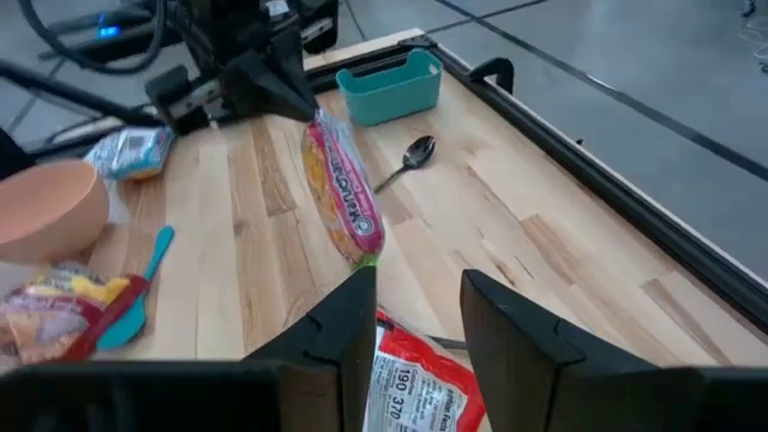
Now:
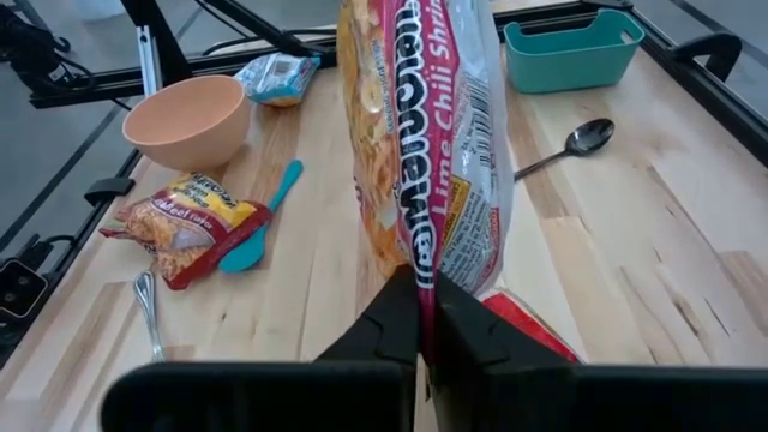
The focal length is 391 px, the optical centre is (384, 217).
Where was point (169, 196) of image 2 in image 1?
[26, 291]
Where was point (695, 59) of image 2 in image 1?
[486, 79]
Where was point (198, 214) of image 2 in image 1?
[63, 301]
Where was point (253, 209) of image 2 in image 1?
[126, 282]
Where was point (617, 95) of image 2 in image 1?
[436, 113]
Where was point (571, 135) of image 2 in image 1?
[404, 154]
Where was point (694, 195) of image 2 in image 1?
[499, 181]
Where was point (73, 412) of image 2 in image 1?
out of view
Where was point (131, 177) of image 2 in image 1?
out of view
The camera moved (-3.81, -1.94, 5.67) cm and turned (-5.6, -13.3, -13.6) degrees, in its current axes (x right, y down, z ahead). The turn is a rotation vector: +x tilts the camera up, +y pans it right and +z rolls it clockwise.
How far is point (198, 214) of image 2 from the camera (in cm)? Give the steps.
In image 1: (63, 301)
Lens distortion: small
Without the rotation = (63, 301) rotated by (5.6, 13.3, 13.6) degrees = (189, 197)
Shift in y = 197 - 214 = -17 px
Pixels from centre = 197 - 217 = -20 px
Depth = (focal length × move down - pixels from centre × move ahead) / shift = (391 × (-1.94) - (-20) × 5.67) / (-17) = (-758.54 - (-113.4)) / (-17) = -645.14 / (-17) = 37.9 cm
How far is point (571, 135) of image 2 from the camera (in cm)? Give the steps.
In image 1: (404, 154)
Lens distortion: small
Without the rotation = (404, 154) rotated by (5.6, 13.3, 13.6) degrees = (519, 129)
Shift in x = 519 - 571 = -52 px
Pixels from centre = 519 - 384 = 135 px
Depth = (focal length × move right - pixels from centre × move ahead) / shift = (391 × (-3.81) - 135 × 5.67) / (-52) = (-1489.71 - 765.45) / (-52) = -2255.16 / (-52) = 43.4 cm
